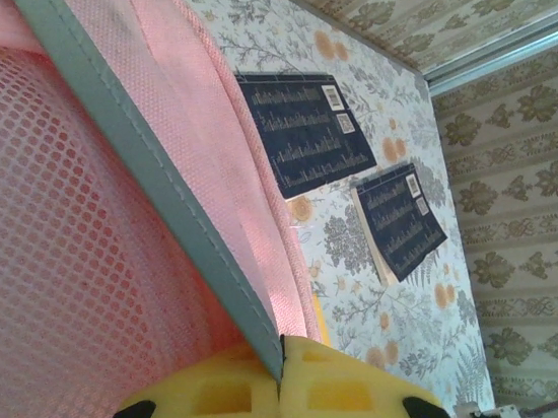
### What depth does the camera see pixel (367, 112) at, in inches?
Roughly 22.5 in from the viewpoint.

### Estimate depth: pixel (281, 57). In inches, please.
17.8 in from the camera.

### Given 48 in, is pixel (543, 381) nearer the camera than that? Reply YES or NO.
YES

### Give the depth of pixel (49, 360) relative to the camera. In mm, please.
Roughly 91 mm.

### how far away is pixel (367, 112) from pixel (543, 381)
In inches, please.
My estimate is 22.3 in.

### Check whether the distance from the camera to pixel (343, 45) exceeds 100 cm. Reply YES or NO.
NO

